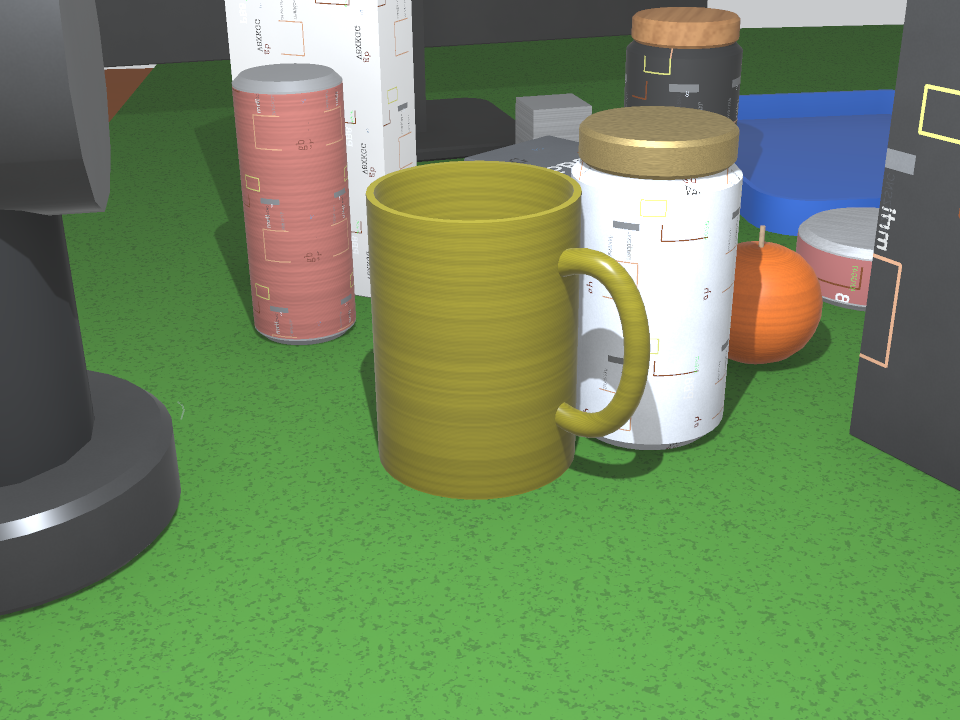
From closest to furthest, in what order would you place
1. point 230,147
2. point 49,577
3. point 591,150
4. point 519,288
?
point 49,577 < point 519,288 < point 591,150 < point 230,147

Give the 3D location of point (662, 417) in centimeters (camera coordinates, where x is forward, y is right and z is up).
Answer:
(49.8, 7.6, -2.4)

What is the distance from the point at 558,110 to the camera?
2.932 feet

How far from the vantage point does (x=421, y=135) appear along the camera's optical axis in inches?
38.12

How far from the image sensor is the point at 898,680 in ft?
1.230

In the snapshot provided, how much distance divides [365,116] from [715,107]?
0.713ft

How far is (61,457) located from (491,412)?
0.158 metres

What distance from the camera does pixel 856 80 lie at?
1193mm

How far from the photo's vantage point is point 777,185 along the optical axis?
0.855 meters

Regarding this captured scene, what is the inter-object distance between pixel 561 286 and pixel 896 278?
0.138 m

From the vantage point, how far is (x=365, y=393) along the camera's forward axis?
22.18 inches

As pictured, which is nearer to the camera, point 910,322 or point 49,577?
point 49,577

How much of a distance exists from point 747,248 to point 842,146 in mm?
427

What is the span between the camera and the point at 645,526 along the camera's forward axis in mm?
457

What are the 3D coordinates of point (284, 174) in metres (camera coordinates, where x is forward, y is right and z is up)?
(0.574, -0.093, 0.089)

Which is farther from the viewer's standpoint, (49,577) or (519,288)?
(519,288)

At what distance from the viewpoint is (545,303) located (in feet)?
1.481
